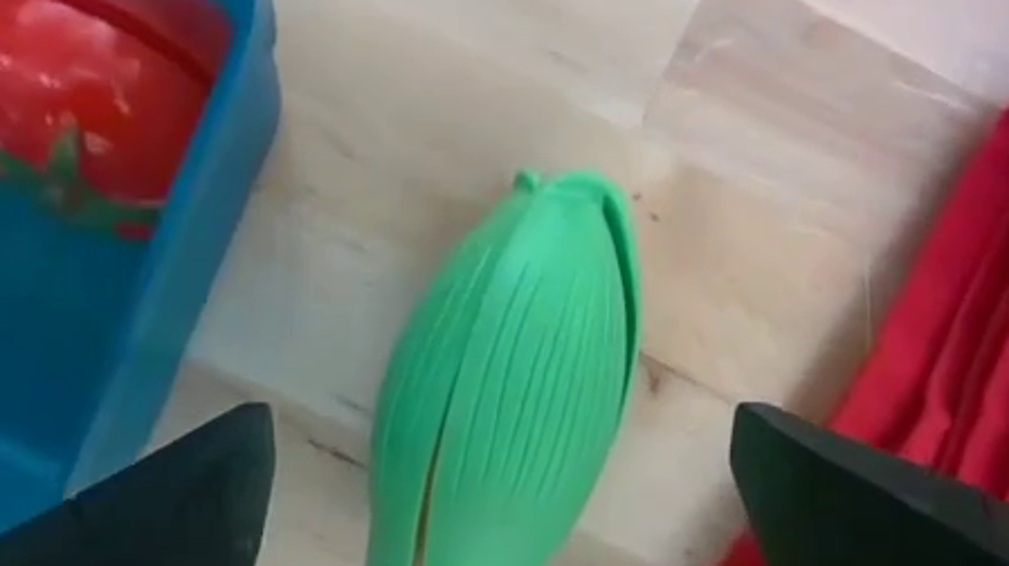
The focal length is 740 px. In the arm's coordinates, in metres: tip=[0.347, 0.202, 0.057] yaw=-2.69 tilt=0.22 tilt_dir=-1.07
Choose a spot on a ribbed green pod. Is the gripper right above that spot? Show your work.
Ribbed green pod: pixel (504, 425)
Where the gripper would land: (509, 375)
Offset right in the picture ≈ -0.001 m
Offset up in the picture ≈ -0.011 m
Picture right, in the arm's axes = (cos(yaw), sin(yaw)) = (cos(-2.69), sin(-2.69)) = (-0.900, -0.436)
Picture up, in the arm's axes = (-sin(yaw), cos(yaw)) = (0.436, -0.900)
Move = offset right × picture right + offset up × picture up = -0.001 × (-0.900, -0.436) + (-0.011) × (0.436, -0.900) = (-0.004, 0.010) m
Goal = tip + move = (0.347, 0.202) + (-0.004, 0.010) = (0.343, 0.212) m
Length of the move = √((-0.004)² + 0.010²) = 0.011 m
Lined up (within 0.02 m)? 0.011 < 0.02, so yes
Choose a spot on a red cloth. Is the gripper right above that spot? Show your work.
Red cloth: pixel (998, 335)
Where the gripper would land: (509, 375)
Offset right in the picture ≈ 0.121 m
Offset up in the picture ≈ 0.004 m
Picture right, in the arm's axes = (cos(yaw), sin(yaw)) = (cos(-2.69), sin(-2.69)) = (-0.900, -0.436)
Picture up, in the arm's axes = (-sin(yaw), cos(yaw)) = (0.436, -0.900)
Move = offset right × picture right + offset up × picture up = 0.121 × (-0.900, -0.436) + 0.004 × (0.436, -0.900) = (-0.107, -0.056) m
Goal = tip + move = (0.347, 0.202) + (-0.107, -0.056) = (0.240, 0.146) m
Length of the move = √((-0.107)² + (-0.056)²) = 0.121 m
Lined up (within 0.02 m)? 0.121 ≥ 0.02, so no
